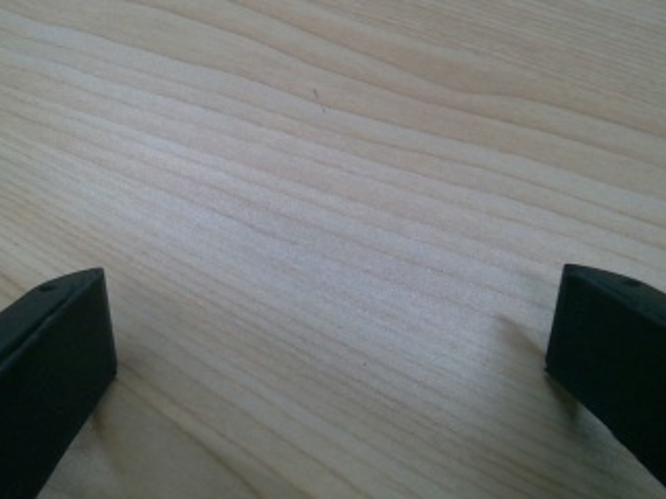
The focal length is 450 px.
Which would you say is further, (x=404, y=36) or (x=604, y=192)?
(x=404, y=36)

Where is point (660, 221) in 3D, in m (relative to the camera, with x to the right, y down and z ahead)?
(0.081, -0.007, 0.119)

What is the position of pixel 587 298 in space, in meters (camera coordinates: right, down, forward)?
(0.042, 0.008, 0.079)

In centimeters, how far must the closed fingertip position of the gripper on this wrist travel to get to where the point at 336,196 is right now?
2.2

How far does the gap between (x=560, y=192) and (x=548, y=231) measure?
1.3 cm

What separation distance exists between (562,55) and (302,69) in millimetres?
80

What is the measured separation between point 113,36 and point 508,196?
12.4cm

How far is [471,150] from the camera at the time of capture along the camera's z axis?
124 millimetres

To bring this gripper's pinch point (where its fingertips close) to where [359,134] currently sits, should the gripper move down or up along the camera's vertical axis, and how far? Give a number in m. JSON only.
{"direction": "up", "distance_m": 0.040}

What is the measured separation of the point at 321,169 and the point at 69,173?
0.06 meters

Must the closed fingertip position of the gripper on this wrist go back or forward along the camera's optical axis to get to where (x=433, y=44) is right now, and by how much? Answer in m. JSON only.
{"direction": "forward", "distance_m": 0.029}

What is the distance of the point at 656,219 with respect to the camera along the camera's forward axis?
0.391ft

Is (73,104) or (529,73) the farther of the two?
(529,73)

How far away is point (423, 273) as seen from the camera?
0.11m

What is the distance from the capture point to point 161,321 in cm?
9.5

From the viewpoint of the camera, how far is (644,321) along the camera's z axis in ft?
0.23

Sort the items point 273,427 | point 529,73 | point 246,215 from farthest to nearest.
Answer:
point 529,73
point 246,215
point 273,427

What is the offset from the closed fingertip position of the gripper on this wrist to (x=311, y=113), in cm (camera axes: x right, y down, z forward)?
(-0.5, -4.6, 1.3)

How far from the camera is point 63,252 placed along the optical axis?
0.10 meters

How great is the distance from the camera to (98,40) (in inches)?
5.18

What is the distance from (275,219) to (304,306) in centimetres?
2.3

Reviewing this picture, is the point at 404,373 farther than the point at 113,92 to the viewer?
No

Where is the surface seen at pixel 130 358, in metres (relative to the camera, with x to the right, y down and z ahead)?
(-0.042, 0.023, 0.091)

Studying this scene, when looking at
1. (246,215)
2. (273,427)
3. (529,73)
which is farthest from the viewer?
(529,73)

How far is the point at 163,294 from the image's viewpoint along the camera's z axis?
0.10 meters

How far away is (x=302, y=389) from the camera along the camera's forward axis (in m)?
0.09
